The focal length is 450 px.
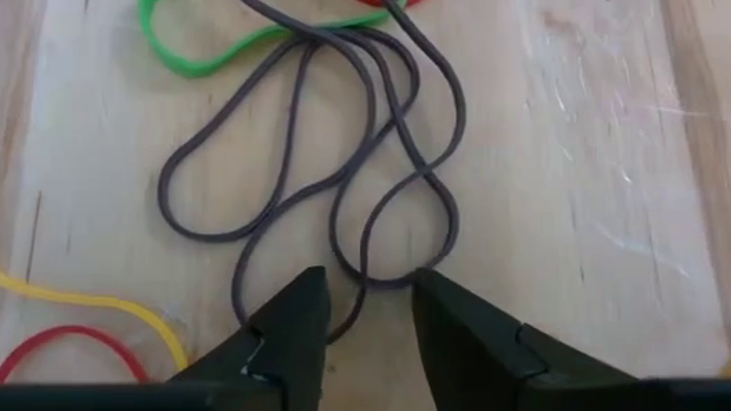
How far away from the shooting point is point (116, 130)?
111 millimetres

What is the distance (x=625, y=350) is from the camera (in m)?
0.114

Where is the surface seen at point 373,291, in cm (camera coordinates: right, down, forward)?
(0.2, 2.1, 11.0)

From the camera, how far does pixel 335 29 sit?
0.405 feet

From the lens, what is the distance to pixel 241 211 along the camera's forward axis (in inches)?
4.34

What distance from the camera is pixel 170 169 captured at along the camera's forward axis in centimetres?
11.0

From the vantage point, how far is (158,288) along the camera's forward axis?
10.4 centimetres

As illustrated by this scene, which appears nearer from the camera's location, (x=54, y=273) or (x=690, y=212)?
(x=54, y=273)

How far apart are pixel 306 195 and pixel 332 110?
0.96 inches

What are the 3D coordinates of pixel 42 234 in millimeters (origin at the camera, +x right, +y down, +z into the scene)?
(-78, 7, 103)

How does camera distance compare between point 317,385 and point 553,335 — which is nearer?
point 317,385

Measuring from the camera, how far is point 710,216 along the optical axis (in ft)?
0.409

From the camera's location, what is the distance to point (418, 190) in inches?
4.60

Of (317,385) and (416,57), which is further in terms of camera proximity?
(416,57)

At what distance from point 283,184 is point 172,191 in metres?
0.028

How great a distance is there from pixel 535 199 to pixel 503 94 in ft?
0.098

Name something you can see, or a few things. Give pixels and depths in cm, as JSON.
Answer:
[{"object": "worktop", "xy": [560, 133], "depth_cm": 12.5}]

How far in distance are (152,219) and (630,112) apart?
0.130 m
